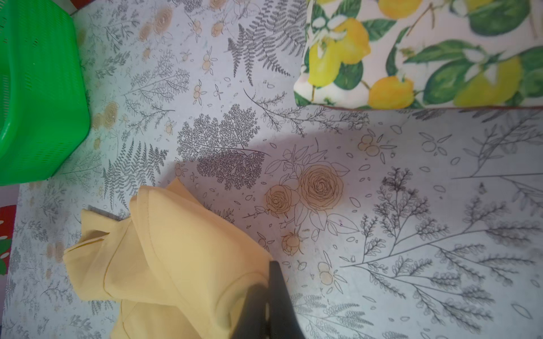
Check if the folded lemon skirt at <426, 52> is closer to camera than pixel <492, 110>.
Yes
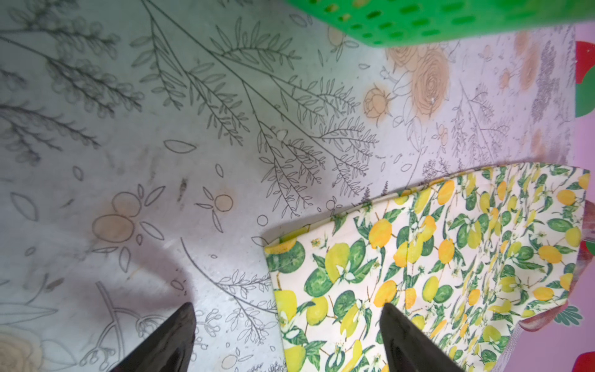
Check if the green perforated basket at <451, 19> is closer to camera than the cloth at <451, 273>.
Yes
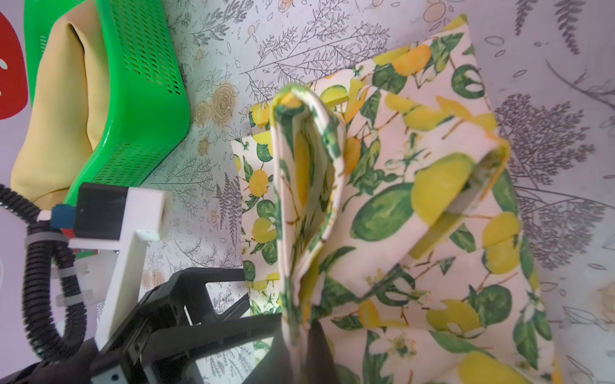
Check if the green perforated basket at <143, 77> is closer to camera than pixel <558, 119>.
No
